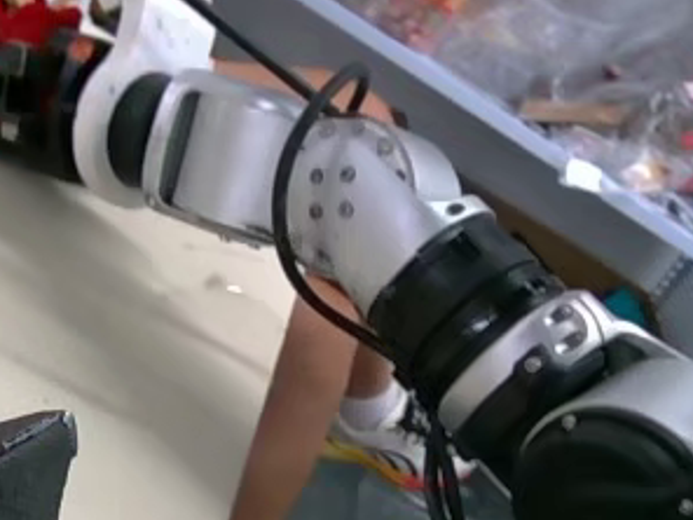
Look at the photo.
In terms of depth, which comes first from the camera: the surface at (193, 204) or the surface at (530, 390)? surface at (530, 390)
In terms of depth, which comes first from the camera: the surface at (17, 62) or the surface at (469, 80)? surface at (17, 62)
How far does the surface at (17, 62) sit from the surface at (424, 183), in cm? 18.0
